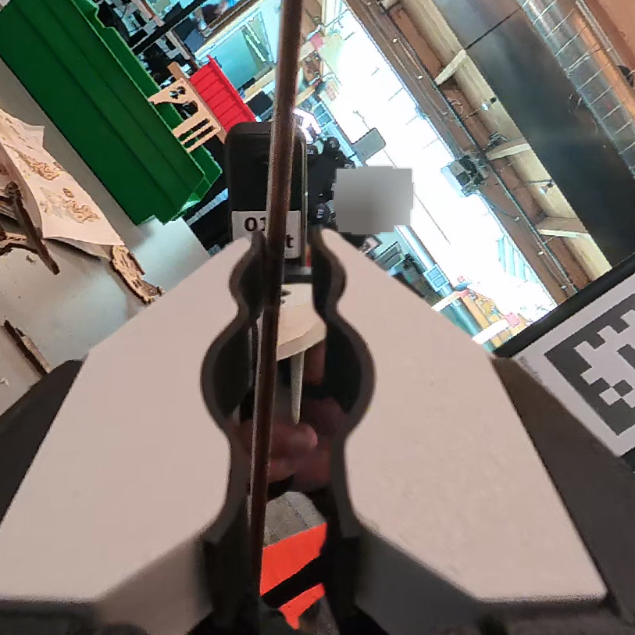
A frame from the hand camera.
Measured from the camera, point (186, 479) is 7.6 cm away.
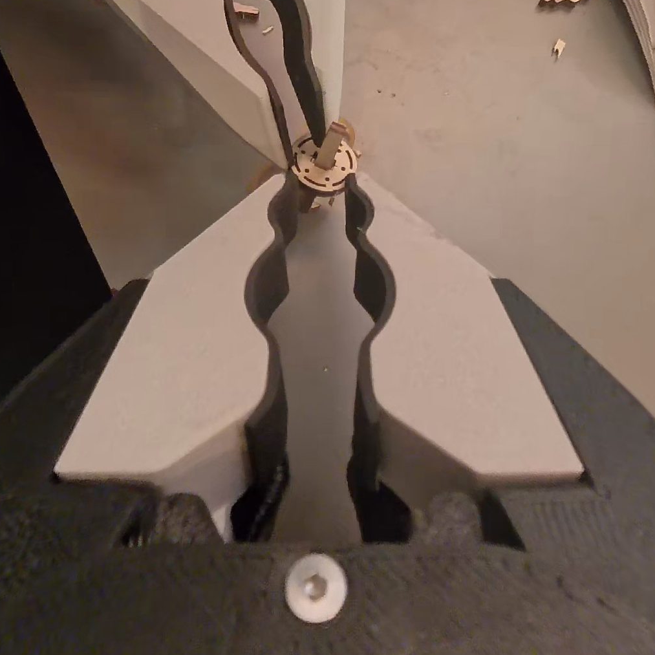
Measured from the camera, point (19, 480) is 6.6 cm away.
